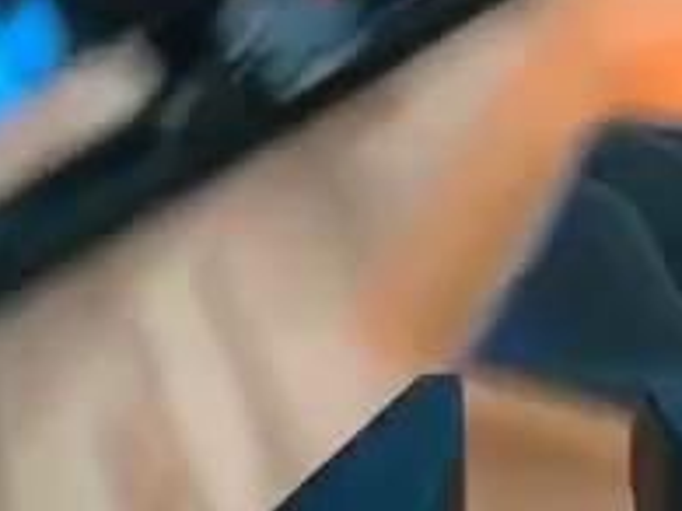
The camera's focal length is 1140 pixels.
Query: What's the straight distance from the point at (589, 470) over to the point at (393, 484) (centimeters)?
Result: 33.9
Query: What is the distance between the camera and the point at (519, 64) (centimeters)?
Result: 54.6
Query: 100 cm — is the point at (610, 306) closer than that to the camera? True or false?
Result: True.
